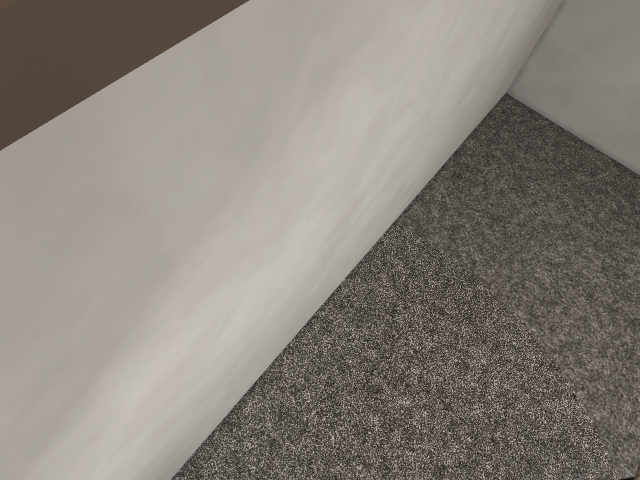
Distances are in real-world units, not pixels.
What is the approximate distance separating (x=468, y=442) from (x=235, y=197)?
2.650 m

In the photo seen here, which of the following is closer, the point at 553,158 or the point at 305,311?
the point at 305,311

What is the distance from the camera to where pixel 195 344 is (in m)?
1.679

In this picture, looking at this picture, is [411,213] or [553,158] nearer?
[411,213]

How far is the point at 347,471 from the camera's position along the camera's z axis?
9.915 feet

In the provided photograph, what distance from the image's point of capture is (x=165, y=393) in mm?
1741

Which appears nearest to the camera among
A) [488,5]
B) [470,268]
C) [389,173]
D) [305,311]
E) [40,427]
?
[40,427]

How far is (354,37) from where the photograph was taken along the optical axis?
1216mm

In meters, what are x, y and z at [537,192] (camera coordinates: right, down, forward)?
(1.815, -0.396, 4.389)

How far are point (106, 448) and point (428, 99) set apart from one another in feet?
5.976

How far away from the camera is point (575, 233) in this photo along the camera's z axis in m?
4.226

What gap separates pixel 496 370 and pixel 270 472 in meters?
1.611

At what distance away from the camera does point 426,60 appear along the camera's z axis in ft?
6.142

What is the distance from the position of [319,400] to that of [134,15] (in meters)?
2.796

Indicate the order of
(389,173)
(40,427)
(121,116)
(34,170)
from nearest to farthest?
(34,170), (121,116), (40,427), (389,173)

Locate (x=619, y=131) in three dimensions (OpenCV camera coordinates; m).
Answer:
(2.595, -0.940, 4.558)

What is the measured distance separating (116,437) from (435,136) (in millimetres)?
2331

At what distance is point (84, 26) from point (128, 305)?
58.4 centimetres

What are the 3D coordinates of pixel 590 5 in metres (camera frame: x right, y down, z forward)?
(2.090, -1.812, 4.065)

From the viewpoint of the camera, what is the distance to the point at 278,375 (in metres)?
3.243

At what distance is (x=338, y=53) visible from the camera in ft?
3.928

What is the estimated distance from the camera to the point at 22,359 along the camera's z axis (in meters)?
0.894
